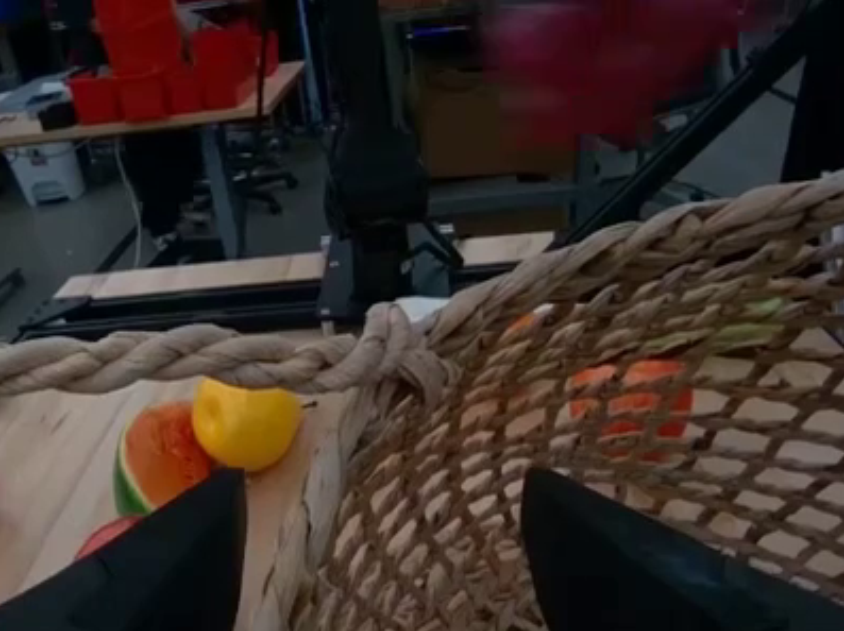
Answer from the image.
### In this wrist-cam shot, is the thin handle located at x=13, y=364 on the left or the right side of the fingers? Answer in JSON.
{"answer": "left"}

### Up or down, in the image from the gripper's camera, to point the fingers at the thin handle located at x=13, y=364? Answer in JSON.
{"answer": "up"}

